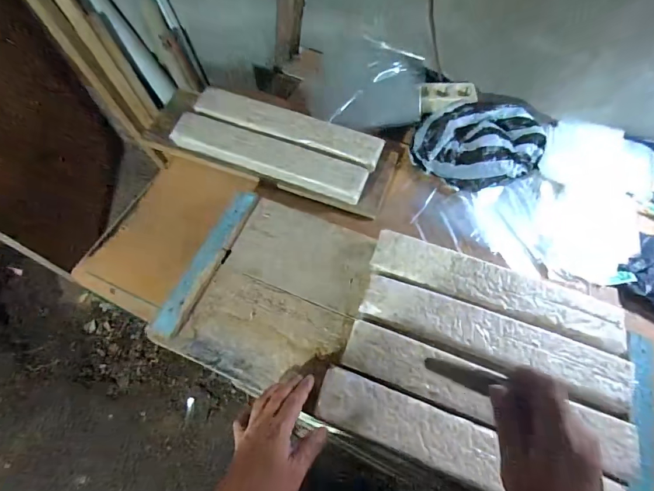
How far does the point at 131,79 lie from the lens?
123.3cm

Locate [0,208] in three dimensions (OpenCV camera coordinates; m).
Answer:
(-1.164, -0.132, 1.330)

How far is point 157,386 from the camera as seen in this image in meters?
1.342

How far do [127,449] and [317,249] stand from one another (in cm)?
115.5

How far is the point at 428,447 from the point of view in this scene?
1.472 ft

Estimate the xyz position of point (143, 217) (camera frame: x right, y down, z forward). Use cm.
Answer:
(-32.4, -5.0, 65.8)

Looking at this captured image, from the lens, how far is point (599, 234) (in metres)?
0.669

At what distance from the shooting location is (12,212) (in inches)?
55.01

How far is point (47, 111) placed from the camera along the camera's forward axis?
139.7 centimetres

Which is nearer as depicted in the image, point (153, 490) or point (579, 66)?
point (579, 66)

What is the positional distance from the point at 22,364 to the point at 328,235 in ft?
4.867

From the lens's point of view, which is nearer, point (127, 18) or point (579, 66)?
point (579, 66)

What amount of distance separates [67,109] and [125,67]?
45.2 cm

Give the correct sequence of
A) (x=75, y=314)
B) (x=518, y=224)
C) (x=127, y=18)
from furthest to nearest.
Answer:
(x=75, y=314) → (x=127, y=18) → (x=518, y=224)

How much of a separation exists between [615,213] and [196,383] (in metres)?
1.303

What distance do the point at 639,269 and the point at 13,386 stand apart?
1.911 meters

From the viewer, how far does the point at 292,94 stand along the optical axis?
0.872 meters

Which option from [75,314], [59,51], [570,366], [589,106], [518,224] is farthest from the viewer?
[75,314]

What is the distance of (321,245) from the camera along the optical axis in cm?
61.4

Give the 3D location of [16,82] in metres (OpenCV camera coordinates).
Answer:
(-1.057, -0.553, 1.269)

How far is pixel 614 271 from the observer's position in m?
0.641

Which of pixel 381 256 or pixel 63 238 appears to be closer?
pixel 381 256

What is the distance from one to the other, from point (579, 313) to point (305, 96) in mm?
696
